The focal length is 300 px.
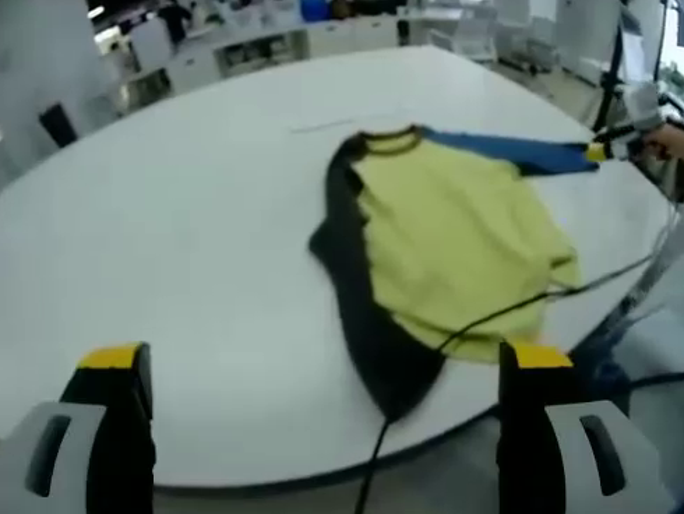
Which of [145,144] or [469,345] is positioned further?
[145,144]

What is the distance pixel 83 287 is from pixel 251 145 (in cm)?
43.0

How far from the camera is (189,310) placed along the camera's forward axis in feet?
1.07

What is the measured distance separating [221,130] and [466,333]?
0.66 meters

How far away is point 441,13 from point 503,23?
0.80m

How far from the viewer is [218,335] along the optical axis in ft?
1.00

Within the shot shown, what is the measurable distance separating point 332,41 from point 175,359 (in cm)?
248.1

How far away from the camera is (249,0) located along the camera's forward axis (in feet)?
13.10

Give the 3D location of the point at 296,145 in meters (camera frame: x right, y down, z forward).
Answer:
(-0.087, -0.213, 0.540)

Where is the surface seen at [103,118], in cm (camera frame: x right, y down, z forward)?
(-217.5, -120.4, 183.2)

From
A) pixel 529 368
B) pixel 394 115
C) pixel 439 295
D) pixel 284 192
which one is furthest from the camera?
pixel 394 115

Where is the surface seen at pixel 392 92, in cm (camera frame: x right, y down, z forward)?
(14.0, -42.3, 68.3)

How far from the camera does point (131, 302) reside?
1.091 feet

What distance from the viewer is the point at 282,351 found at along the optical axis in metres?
0.29

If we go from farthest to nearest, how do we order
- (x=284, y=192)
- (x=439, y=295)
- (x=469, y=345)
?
(x=284, y=192)
(x=439, y=295)
(x=469, y=345)

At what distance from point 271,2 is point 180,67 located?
2.986 ft

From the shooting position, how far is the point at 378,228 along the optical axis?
374 mm

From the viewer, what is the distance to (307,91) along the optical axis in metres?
0.73

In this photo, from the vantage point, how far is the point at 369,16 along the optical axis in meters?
1.89

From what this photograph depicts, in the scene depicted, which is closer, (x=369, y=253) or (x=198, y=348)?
(x=198, y=348)

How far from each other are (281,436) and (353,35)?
259.8 centimetres

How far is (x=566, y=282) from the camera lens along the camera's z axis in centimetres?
30.0

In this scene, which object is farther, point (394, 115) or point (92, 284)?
point (394, 115)
